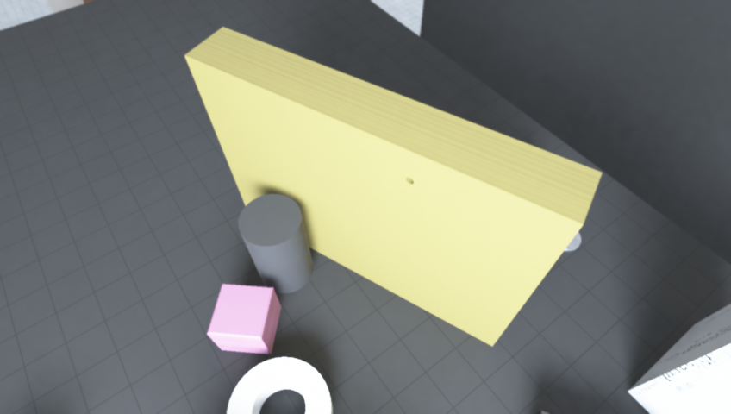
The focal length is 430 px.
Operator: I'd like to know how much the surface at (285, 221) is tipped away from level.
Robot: 0°
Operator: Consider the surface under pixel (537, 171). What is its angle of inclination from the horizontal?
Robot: 0°
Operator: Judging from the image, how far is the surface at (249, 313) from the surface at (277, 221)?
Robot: 0.061 meters
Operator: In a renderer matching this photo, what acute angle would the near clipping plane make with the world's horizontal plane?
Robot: 35°
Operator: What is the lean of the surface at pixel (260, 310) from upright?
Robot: 89°
